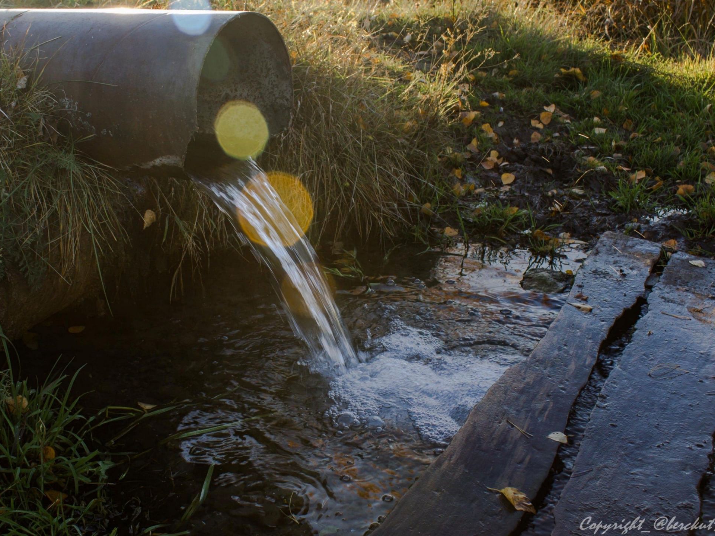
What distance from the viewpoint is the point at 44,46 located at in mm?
2573

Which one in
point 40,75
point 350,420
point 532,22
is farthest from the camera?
point 532,22

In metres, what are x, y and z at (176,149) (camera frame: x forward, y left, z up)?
(2.35, 0.70, 0.46)

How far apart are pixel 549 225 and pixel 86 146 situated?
252 cm

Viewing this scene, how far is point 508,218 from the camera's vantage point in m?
3.63

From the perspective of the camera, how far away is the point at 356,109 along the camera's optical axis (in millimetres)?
3467

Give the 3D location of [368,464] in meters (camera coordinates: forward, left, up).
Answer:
(1.93, -0.03, -0.63)

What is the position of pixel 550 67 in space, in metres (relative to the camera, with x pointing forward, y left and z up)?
(5.13, -1.66, 1.72)

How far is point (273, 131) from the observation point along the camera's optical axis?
3012mm

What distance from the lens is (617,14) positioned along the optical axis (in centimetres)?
604

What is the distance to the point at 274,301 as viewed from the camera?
2975 mm

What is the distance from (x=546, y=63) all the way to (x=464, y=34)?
0.80 meters

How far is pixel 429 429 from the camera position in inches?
81.9

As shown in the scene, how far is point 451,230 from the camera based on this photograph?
365 cm

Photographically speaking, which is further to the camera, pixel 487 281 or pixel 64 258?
pixel 487 281

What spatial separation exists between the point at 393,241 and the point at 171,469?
2.02 meters

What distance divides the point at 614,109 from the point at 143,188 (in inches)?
144

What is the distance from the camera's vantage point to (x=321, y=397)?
2281mm

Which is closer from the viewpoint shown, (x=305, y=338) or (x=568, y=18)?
(x=305, y=338)

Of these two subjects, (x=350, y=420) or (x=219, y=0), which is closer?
(x=350, y=420)

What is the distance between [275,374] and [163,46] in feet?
4.43

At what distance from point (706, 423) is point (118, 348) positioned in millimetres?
2248

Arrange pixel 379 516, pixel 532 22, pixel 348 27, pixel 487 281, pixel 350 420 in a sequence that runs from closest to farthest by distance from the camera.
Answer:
pixel 379 516 < pixel 350 420 < pixel 487 281 < pixel 348 27 < pixel 532 22
